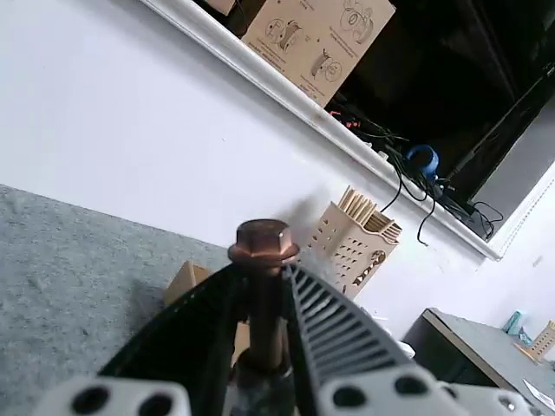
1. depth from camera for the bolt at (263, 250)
It's 12.3 cm away.
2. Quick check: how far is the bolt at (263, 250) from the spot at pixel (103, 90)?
They're about 38.4 cm apart.
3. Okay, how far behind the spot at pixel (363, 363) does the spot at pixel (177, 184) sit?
46.4 cm behind.
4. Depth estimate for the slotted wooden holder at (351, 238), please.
Estimated at 66.7 cm.
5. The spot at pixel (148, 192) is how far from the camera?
53.0 cm.
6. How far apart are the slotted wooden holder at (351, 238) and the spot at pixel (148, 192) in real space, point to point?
About 33.9 cm.
